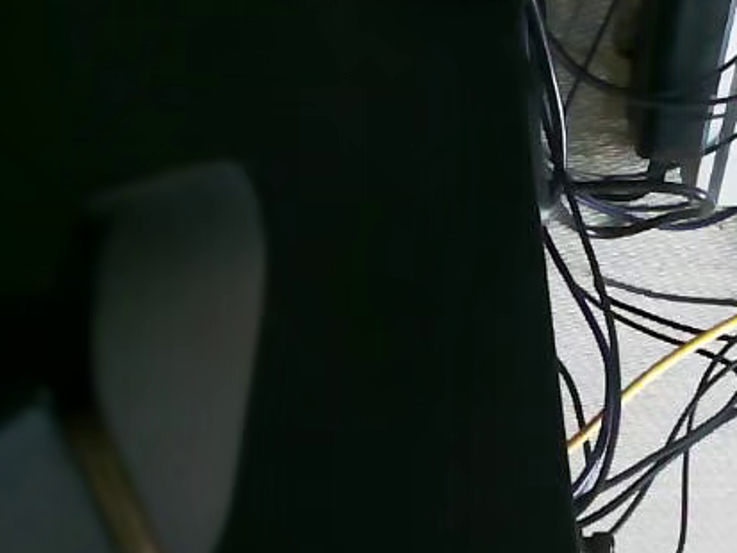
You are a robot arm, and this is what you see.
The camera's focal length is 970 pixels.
distance camera the surface at 507,311
[centimetres] Use a full sentence.
The scene depth at the surface at 507,311 is 33.0 cm.
Depth to the surface at 352,441, please. [centimetres] Use a full sentence.
The estimated depth of the surface at 352,441 from the camera is 29.8 cm.
Let me know the depth of the surface at 473,220. [centimetres] Use a full sentence.
The distance from the camera to the surface at 473,220 comes out to 36.8 cm.
